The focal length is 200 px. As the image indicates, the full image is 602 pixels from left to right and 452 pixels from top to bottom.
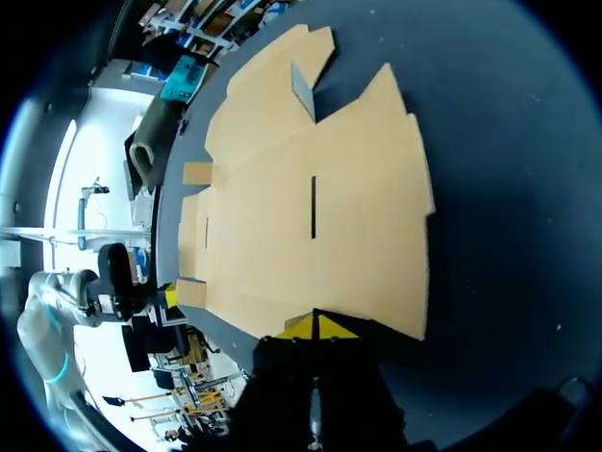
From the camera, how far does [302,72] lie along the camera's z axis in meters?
0.166

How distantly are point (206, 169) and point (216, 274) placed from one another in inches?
6.06

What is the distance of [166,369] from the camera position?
1026mm

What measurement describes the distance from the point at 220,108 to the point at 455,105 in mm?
365

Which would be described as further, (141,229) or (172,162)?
(141,229)

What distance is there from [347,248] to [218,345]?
0.800ft

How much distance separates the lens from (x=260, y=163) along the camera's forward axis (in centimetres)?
19.1

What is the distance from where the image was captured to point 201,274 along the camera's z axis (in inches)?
10.62

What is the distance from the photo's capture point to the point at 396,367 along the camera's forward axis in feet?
0.281

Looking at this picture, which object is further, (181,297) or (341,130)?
(181,297)

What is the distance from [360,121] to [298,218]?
0.082 m

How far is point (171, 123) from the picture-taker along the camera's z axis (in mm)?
1555

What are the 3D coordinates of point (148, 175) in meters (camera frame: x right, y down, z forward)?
(-1.670, -0.580, 1.694)

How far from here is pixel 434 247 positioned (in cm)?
8.4

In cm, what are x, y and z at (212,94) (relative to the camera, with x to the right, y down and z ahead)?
(-23.0, -33.6, 39.7)

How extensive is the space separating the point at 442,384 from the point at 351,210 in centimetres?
12.1

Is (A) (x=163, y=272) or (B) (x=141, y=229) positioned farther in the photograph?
(B) (x=141, y=229)

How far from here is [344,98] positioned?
0.425 feet

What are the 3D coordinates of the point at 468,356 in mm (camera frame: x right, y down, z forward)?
(86, 66, 60)

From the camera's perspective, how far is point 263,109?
0.202m

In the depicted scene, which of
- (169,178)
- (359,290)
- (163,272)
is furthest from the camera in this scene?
(169,178)

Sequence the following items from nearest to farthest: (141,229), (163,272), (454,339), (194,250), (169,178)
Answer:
(454,339)
(194,250)
(163,272)
(169,178)
(141,229)

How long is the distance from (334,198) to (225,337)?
8.58 inches
